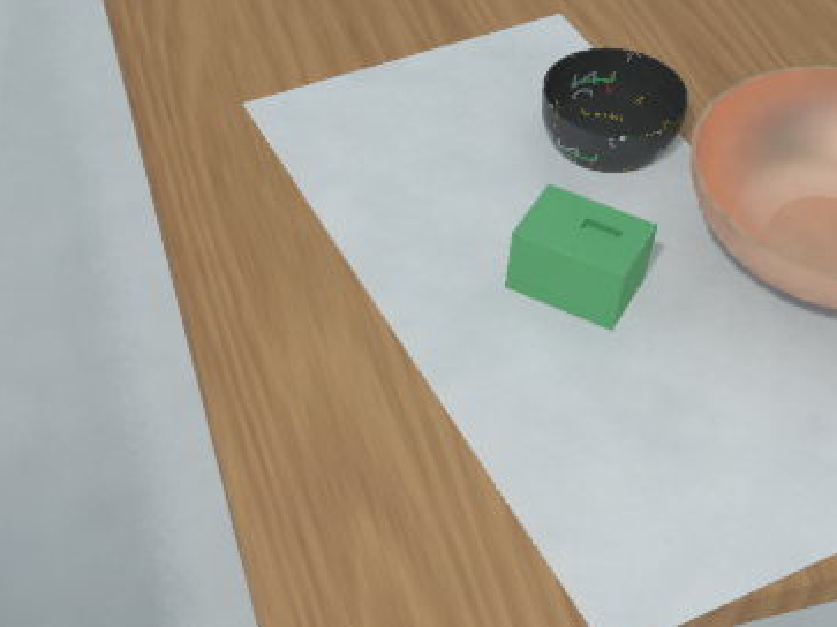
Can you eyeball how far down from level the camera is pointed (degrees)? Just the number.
47
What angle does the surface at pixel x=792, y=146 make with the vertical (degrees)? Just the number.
49
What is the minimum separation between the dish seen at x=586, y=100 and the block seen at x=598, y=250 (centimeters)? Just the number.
6.7
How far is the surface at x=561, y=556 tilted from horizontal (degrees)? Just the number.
1
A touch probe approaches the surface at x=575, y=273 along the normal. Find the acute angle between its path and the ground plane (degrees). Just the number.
1
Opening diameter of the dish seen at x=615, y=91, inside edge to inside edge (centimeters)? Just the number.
9.2
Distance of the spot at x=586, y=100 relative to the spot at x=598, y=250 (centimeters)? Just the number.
19.7
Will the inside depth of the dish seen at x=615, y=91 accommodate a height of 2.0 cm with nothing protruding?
Yes.
